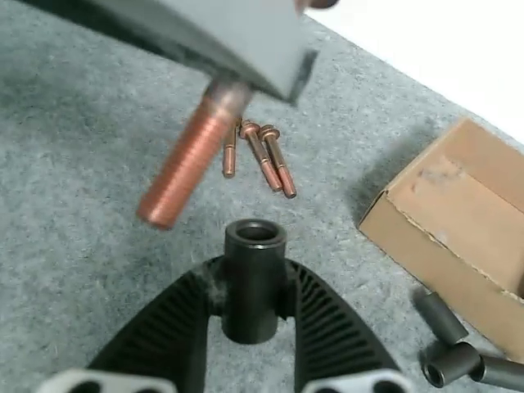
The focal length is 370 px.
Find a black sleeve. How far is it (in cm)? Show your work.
Position in the image: (255, 274)
Opposite edges: (252, 219), (252, 344)
Apparent size = 344 − 219 = 125 px
True size ≈ 3.8 cm
Depth = focal length × true size / apparent size = 370 × 3.8 / 125 = 11.2 cm
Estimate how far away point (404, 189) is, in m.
0.342
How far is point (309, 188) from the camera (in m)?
0.323
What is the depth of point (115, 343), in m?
0.082
